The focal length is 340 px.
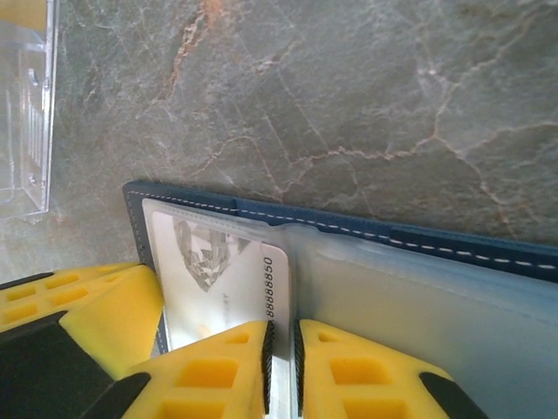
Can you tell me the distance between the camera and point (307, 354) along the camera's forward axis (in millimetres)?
70

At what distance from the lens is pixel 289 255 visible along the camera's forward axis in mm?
82

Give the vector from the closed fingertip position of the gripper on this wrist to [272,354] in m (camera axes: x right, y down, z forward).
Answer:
(-0.003, 0.006, 0.002)

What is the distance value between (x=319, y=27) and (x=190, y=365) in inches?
2.86

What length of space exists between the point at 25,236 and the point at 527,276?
27.6 centimetres

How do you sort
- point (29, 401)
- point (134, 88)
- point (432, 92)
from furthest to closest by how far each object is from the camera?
point (134, 88) → point (29, 401) → point (432, 92)

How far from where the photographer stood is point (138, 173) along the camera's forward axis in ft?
0.404

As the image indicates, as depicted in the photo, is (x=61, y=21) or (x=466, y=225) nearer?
(x=466, y=225)

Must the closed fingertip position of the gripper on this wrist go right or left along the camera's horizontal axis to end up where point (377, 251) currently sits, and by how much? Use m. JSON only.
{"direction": "right", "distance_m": 0.020}

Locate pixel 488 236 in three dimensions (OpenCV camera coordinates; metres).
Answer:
(0.038, 0.005, 0.062)

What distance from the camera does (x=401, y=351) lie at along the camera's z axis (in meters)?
0.074

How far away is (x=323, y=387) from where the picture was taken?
0.058 metres

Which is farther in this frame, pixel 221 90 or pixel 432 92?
pixel 221 90

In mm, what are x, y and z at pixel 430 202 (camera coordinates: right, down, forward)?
(29, -1, 67)

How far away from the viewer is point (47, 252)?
21.4cm

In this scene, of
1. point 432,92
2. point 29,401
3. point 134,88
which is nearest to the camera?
point 432,92

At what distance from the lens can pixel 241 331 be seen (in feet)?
0.266

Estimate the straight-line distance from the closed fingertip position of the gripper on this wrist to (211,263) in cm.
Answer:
2.9

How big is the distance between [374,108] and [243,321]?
0.068m

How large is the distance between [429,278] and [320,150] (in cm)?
3.5

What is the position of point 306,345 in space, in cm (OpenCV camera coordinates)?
(0.5, 3.0, 7.4)

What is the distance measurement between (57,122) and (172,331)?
10.2cm

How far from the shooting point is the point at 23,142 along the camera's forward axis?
0.174 metres

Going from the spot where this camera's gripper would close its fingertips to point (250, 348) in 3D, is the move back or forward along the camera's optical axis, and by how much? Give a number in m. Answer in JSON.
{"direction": "back", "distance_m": 0.021}

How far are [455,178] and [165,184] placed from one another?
89 millimetres

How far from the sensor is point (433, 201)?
0.066m

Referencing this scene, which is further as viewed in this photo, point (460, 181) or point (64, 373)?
point (64, 373)
